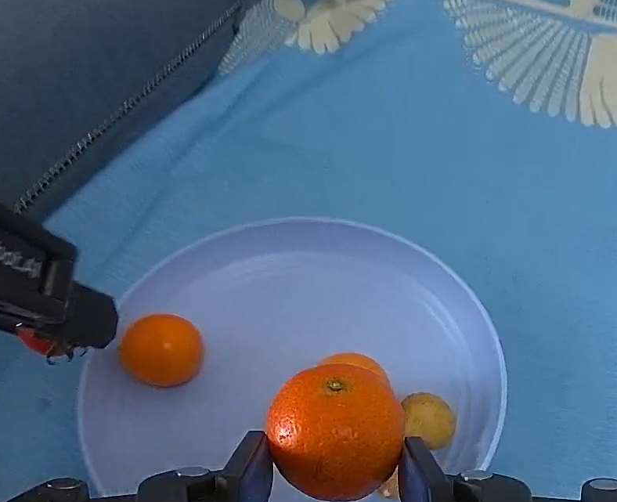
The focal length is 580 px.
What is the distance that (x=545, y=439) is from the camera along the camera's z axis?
0.792 ft

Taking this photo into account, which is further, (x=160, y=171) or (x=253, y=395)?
(x=160, y=171)

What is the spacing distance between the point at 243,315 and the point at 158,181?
0.14 m

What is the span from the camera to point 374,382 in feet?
0.45

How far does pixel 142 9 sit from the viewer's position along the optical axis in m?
0.42

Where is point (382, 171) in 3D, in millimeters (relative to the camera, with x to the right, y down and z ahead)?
(48, -52, 382)

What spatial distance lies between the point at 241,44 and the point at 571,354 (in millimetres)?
419

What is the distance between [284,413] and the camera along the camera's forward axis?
0.13 m

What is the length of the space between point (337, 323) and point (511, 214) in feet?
0.45

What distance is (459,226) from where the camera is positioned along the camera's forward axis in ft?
1.13

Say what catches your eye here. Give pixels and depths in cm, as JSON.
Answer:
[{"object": "large orange", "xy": [334, 434], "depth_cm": 12.4}, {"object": "pale blue plate", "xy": [310, 272], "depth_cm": 31.2}]

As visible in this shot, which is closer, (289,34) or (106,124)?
(106,124)

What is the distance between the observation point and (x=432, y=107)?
16.48 inches

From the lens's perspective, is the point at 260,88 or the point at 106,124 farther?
the point at 260,88

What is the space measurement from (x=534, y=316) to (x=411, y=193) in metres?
0.12

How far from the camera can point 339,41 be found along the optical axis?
48.1 cm

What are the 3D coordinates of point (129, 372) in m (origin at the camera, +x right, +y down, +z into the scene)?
(-0.087, 0.057, 0.271)

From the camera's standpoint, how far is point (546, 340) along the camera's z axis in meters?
0.28
